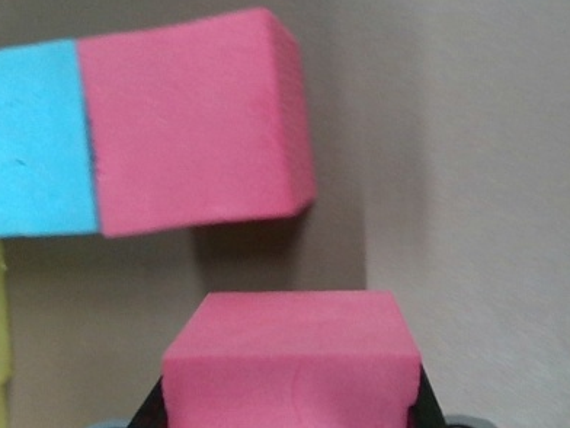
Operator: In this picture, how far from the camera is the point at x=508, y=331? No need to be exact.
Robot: 0.22 m
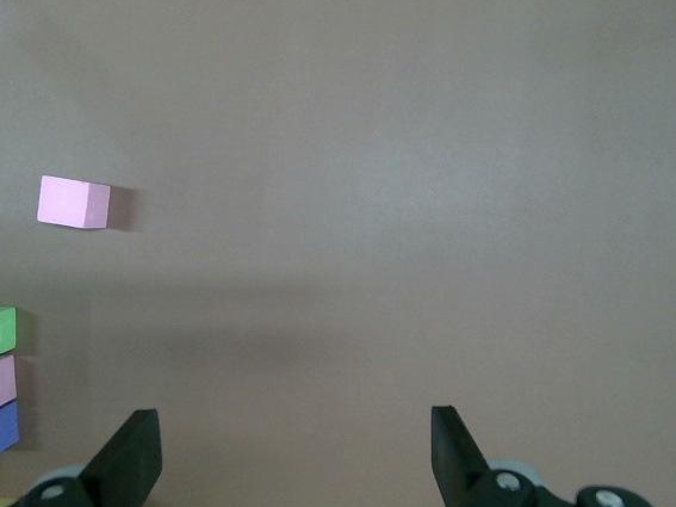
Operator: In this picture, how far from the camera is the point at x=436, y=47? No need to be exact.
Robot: 0.62 m
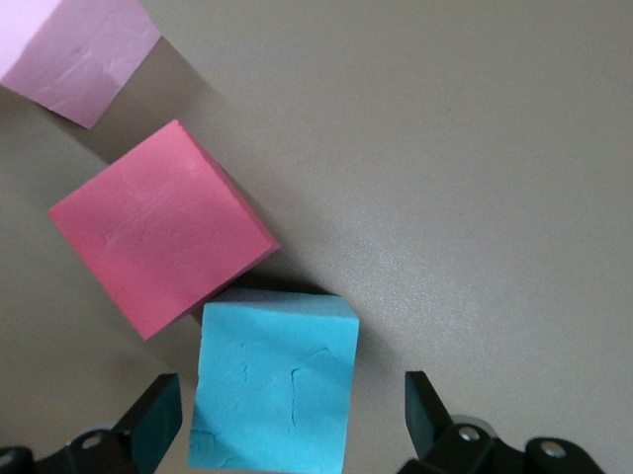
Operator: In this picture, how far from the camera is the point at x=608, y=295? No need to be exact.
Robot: 0.21 m
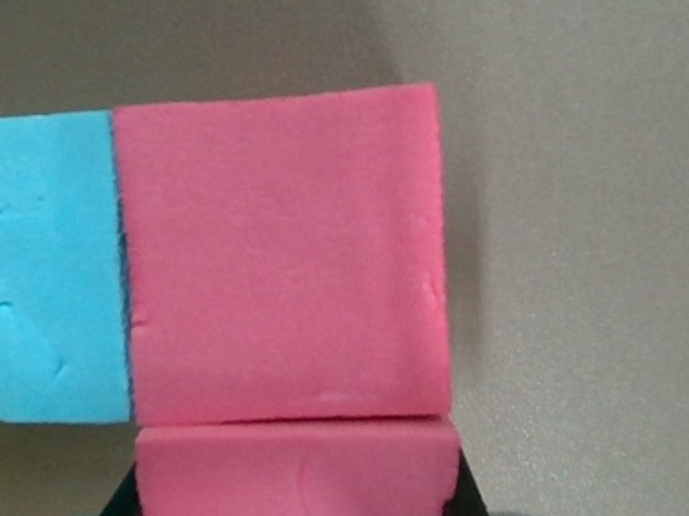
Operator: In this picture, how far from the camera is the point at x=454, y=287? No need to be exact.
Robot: 0.19 m
